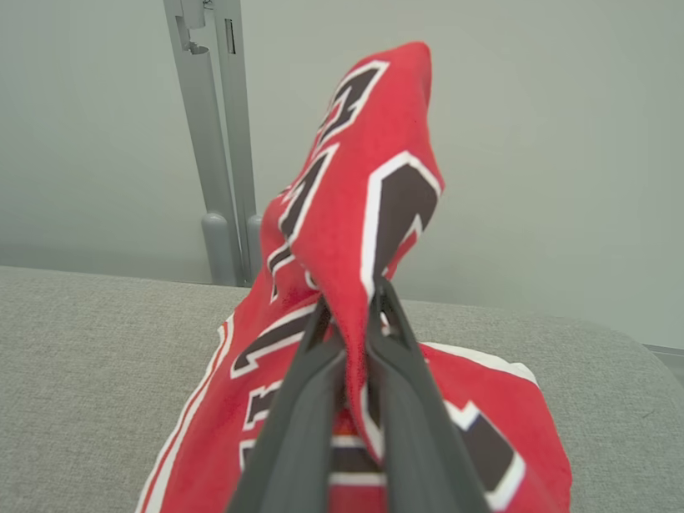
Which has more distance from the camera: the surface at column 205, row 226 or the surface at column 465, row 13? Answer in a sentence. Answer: The surface at column 205, row 226, it's more distant.
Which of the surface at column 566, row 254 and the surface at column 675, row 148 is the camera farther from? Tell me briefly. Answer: The surface at column 566, row 254, by depth.
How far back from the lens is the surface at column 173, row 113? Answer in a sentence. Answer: I'd say 50.5 cm.
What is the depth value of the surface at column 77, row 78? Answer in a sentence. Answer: The surface at column 77, row 78 sits about 47.4 cm away.
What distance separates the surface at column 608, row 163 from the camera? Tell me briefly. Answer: Estimated at 51.3 cm.
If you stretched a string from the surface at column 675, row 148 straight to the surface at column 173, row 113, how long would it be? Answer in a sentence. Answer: That's roughly 61.8 cm.
